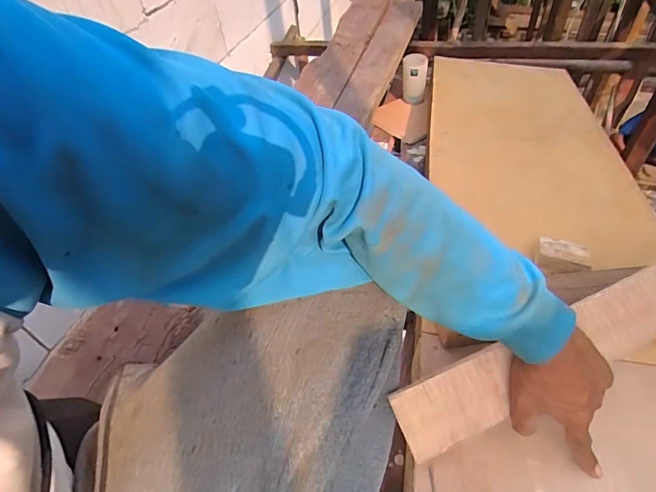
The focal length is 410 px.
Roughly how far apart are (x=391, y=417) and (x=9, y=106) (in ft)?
1.230

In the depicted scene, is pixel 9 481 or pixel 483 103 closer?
pixel 9 481

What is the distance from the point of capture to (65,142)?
0.580 feet

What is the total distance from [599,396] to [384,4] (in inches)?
52.44

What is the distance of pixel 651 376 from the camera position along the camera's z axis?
1.513 feet

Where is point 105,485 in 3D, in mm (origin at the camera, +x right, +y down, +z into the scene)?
(-180, 194, 351)

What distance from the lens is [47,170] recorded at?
176mm

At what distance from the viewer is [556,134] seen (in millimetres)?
930

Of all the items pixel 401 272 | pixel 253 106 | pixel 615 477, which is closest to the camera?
pixel 253 106

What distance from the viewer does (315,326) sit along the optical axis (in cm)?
31.0

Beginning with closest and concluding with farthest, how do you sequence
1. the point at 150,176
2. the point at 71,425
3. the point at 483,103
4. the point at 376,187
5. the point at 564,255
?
1. the point at 150,176
2. the point at 376,187
3. the point at 71,425
4. the point at 564,255
5. the point at 483,103

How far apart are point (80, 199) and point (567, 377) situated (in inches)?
15.09

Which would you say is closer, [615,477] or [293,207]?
[293,207]

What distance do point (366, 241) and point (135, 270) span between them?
13.6 cm

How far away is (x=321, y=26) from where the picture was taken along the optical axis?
2092mm

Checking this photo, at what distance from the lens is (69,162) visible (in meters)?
0.179

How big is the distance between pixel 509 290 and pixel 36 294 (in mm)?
308

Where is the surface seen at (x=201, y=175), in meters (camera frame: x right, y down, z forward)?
(-0.064, -0.036, 0.217)

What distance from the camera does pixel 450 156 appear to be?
0.926 metres

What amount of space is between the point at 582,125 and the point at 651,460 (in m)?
0.755

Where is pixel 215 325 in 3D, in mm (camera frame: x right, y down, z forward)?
(-93, 66, 353)

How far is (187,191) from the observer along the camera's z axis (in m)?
0.217

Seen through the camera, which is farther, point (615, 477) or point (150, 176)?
point (615, 477)
